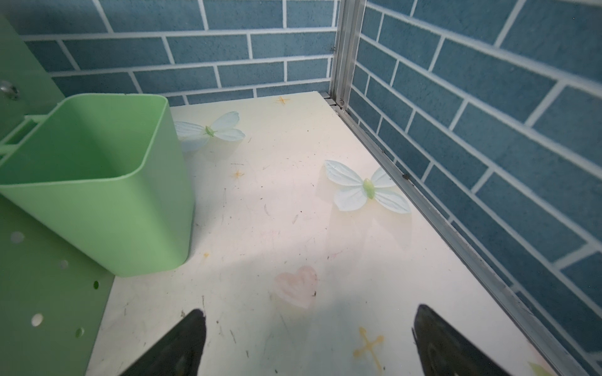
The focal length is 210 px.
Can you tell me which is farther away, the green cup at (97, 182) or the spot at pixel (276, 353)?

The spot at pixel (276, 353)

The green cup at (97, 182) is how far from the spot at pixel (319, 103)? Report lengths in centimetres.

Around 35.9 centimetres

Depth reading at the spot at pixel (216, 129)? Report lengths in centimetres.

Around 32.6 centimetres

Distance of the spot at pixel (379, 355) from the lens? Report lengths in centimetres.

Around 15.3 centimetres

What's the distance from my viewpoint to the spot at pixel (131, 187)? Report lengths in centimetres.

Around 11.1 centimetres

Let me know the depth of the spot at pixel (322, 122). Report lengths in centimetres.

Around 35.8 centimetres

